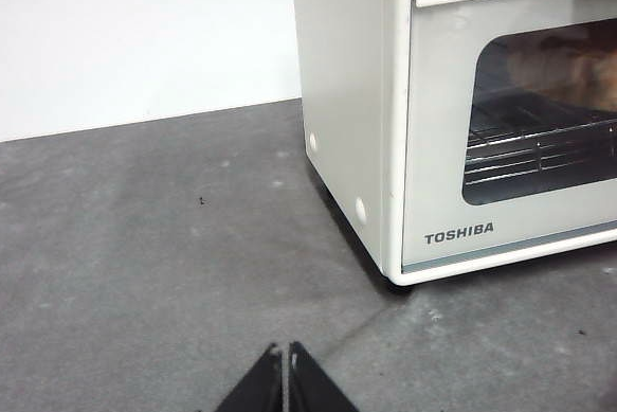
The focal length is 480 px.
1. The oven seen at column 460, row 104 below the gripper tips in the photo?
no
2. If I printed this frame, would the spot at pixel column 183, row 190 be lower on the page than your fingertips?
no
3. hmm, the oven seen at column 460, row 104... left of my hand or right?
right
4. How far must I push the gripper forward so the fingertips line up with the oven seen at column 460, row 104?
around 0.122 meters
